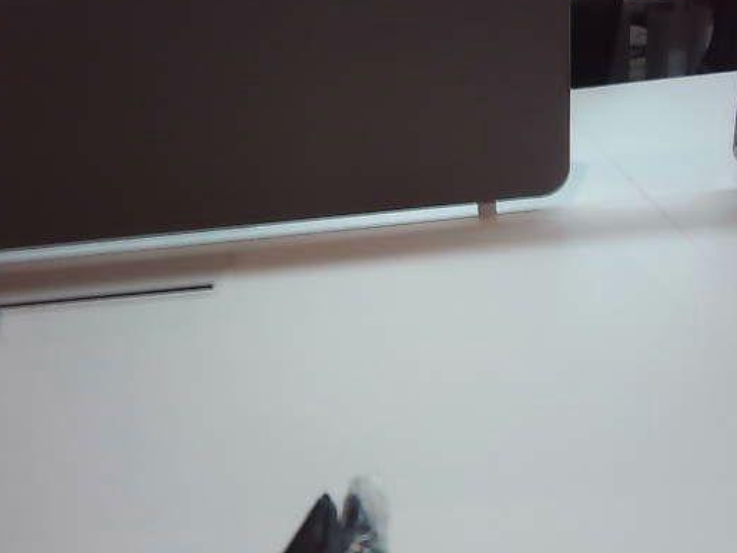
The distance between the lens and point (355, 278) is 70.4cm.
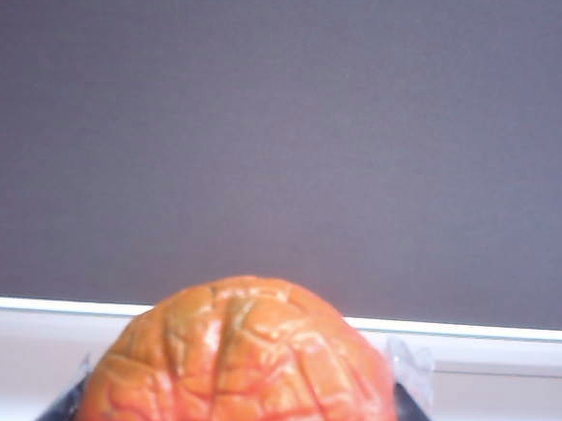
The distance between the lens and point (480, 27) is 29.1cm.
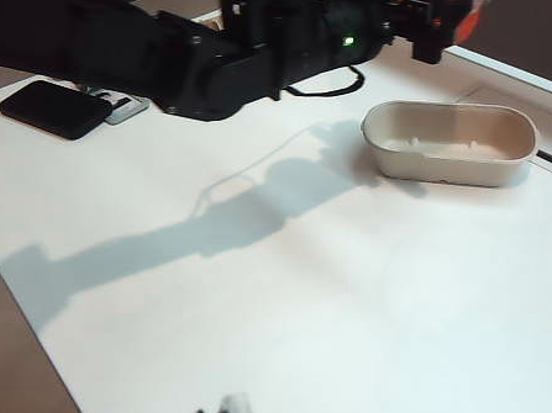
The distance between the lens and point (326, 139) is 73.1cm.
